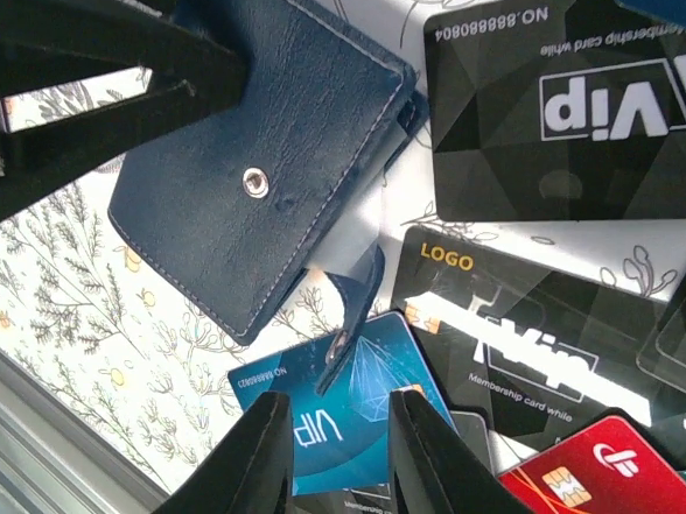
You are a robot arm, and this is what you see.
Up or down, and how much, to bring the fingers in line with the navy leather card holder @ (329,112) in the wrist camera picture? In m, please. Digits only. Count down as positive.
Answer:
-0.045
Left or right: where is the black card @ (604,117) relative to the jaws?
Answer:
right
Could you tell me how far to the left or right the navy leather card holder @ (329,112) is from the fingers? In m, please. Digits only. Count right as positive.
Answer:
-0.006
Fingertips: closer than 0.044 meters to the teal VIP card @ (340,417)? Answer yes or no.
Answer:
no
What is the forward (approach-axis) distance from the jaw tips to the navy leather card holder @ (329,112)? In m, please. Digits only.
Answer:
0.062
If we only count the gripper's forward direction, how far is the black card @ (604,117) from the fingertips? In m, please. Digits only.
Answer:
0.044
